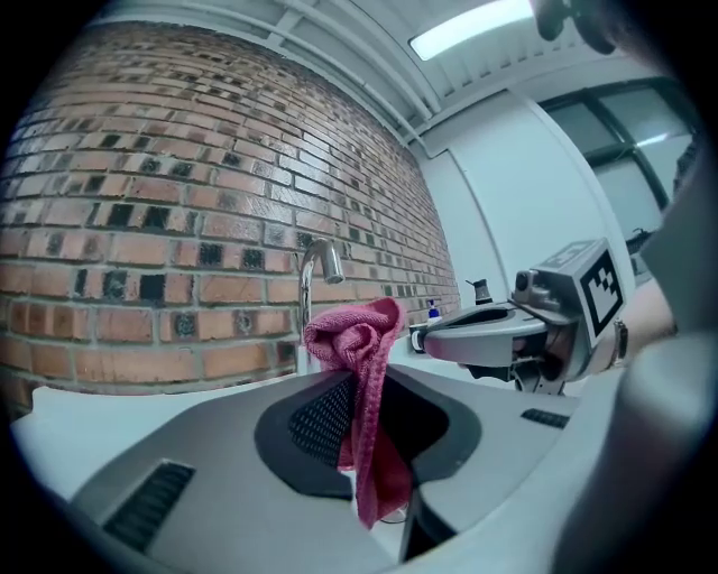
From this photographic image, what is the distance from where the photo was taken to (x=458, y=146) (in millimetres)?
1233

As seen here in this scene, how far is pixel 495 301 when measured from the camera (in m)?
1.110

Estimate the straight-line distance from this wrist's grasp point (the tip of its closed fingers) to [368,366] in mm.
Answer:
16

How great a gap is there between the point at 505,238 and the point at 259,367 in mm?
1605

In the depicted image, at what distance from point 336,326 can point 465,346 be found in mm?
97

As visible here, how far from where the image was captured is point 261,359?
270 millimetres

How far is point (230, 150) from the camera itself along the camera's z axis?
10.91 inches

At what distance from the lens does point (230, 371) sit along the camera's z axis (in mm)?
226

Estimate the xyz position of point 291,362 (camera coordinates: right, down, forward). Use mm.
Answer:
(-139, 155, 307)

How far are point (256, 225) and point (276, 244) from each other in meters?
0.059

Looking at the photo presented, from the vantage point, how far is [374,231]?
2.010 feet

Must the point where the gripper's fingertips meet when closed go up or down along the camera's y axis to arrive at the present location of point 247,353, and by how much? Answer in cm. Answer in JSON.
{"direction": "down", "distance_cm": 6.8}

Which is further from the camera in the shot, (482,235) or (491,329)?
(482,235)

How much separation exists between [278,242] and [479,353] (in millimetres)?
388

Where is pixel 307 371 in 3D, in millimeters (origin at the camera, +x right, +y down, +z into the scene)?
(-90, 148, 263)

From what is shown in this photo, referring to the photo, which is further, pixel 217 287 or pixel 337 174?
pixel 337 174

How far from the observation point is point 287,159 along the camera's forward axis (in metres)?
0.396

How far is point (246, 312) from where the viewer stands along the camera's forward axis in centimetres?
27.0

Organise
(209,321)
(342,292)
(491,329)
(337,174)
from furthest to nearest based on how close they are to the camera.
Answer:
(337,174), (342,292), (209,321), (491,329)

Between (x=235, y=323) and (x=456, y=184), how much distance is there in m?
1.828

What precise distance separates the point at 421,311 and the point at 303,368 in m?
0.605

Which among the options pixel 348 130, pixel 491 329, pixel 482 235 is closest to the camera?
pixel 491 329

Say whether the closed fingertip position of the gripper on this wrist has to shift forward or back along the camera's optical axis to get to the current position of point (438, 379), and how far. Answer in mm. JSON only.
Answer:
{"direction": "back", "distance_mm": 33}

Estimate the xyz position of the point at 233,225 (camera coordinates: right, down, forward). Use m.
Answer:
(-0.251, -0.119, 0.278)

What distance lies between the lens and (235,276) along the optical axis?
0.268 meters

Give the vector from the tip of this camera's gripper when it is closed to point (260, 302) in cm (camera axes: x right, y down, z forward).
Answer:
(-19.8, -2.2, 18.3)

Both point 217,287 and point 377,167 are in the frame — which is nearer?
point 217,287
